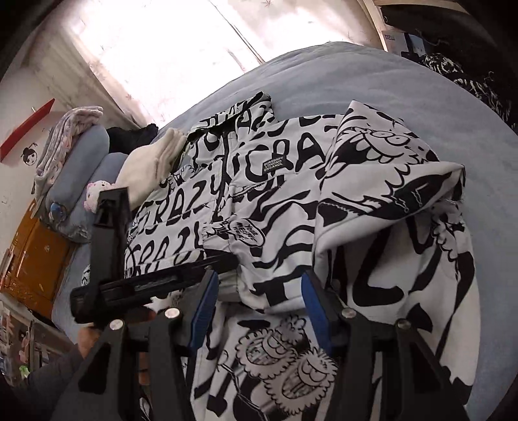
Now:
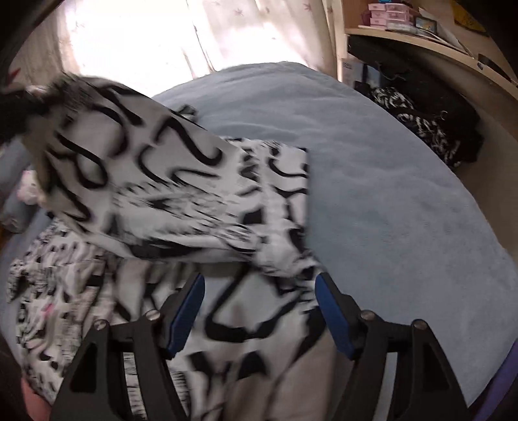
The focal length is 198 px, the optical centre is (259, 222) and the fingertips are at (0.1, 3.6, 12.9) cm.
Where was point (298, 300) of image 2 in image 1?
[442, 250]
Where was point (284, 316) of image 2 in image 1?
[437, 266]
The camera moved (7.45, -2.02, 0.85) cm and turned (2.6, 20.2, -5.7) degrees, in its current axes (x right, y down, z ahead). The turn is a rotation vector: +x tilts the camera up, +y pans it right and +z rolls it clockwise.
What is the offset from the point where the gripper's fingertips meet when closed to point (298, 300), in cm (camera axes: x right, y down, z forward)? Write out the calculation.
Match in image 1: (442, 250)
Lens distortion: too large to triangulate
Depth by eye ≈ 15.4 cm
Right of the camera ≈ 3.2 cm
Down from the camera ≈ 6.5 cm
Offset = (right, down, depth) − fingertips = (3.2, 6.5, 15.4) − (0.1, 3.6, 12.9) = (3.1, 2.9, 2.5) cm
Between the fingers? no
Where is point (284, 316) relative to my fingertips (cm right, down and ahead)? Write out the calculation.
Match in image 1: (437, 266)
Lens distortion: too large to triangulate
Depth by eye ≈ 14.3 cm
Right of the camera ≈ 2.0 cm
Down from the camera ≈ 7.4 cm
Offset = (right, down, depth) − fingertips = (2.0, 7.4, 14.3) − (0.1, 3.6, 12.9) = (1.9, 3.8, 1.4) cm
Between the fingers? no
